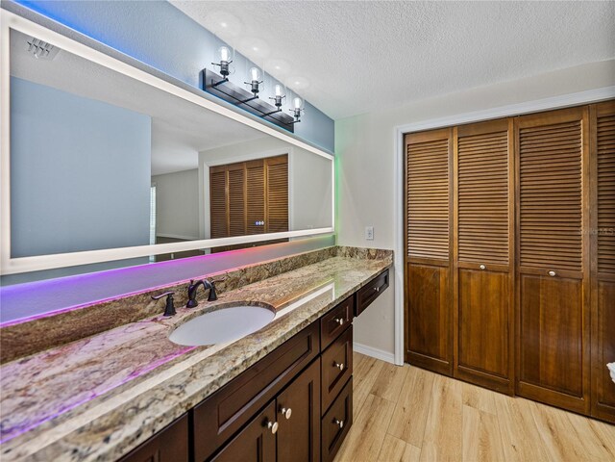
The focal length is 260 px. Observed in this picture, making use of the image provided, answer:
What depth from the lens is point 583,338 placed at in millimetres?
1685

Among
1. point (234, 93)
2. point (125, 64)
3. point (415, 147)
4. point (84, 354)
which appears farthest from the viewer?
point (415, 147)

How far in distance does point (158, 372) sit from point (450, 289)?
2.10 m

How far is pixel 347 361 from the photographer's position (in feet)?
4.88

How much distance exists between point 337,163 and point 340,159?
0.15 ft

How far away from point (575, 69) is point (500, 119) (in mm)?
441

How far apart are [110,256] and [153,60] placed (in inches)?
32.7

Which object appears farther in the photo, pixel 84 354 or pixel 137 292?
pixel 137 292

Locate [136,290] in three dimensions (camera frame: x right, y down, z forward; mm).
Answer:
(-692, 240, 1067)

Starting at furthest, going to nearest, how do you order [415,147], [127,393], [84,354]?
[415,147] → [84,354] → [127,393]

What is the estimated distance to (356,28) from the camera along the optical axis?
4.47 ft

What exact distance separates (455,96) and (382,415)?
93.0 inches

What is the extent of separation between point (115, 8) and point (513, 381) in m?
3.05

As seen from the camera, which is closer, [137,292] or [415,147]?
[137,292]

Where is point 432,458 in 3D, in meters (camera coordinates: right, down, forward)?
(0.68, 1.23, 1.42)

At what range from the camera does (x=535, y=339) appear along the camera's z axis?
1.82 m

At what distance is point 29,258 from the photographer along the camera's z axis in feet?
2.66

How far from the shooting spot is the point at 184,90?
1216mm

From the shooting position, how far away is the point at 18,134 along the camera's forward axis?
0.79 m

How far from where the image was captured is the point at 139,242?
1.09 meters

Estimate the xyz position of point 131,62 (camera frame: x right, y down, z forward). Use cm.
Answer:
(-68, -65, 101)

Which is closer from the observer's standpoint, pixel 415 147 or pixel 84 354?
pixel 84 354

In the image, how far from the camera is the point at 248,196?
1.67m
